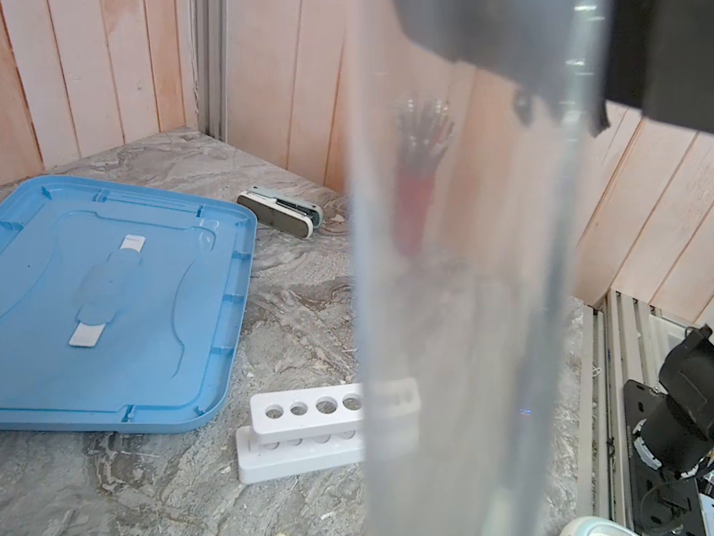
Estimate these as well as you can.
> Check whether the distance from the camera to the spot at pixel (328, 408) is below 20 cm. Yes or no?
No
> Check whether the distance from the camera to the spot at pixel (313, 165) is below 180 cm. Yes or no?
Yes
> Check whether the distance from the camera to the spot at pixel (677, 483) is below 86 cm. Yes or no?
Yes
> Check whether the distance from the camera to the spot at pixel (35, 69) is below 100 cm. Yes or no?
Yes
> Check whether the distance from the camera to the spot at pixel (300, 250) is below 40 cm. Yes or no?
No
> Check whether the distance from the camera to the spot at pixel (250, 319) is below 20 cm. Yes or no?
No
